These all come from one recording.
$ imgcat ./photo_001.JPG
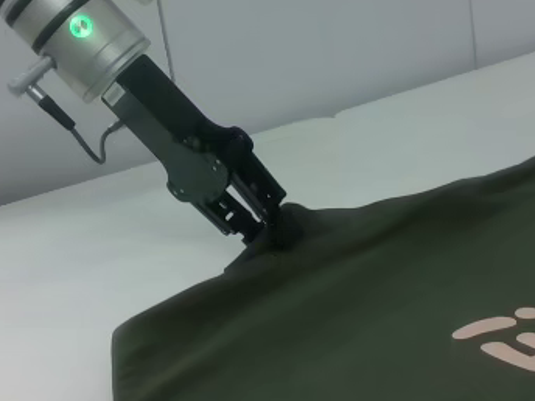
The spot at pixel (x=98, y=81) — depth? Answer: roughly 581 mm
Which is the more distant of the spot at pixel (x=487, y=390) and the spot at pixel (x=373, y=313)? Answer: the spot at pixel (x=373, y=313)
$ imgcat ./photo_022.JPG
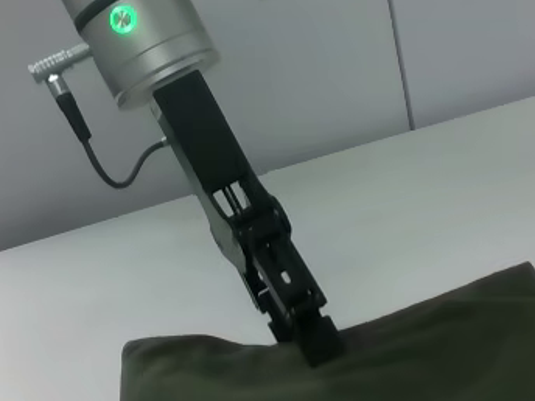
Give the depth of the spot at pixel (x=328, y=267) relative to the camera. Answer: roughly 589 mm
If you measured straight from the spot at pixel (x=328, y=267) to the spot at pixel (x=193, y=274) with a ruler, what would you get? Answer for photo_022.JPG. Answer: roughly 92 mm
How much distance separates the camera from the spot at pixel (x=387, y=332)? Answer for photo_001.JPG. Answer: roughly 497 mm
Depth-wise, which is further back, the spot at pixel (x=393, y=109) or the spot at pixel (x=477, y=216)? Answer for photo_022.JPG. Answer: the spot at pixel (x=393, y=109)
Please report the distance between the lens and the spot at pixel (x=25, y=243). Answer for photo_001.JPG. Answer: roughly 751 mm
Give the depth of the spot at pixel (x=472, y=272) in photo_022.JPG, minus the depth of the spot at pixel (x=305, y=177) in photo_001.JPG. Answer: -259 mm
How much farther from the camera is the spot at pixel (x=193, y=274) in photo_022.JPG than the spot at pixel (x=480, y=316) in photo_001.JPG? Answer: 122 mm
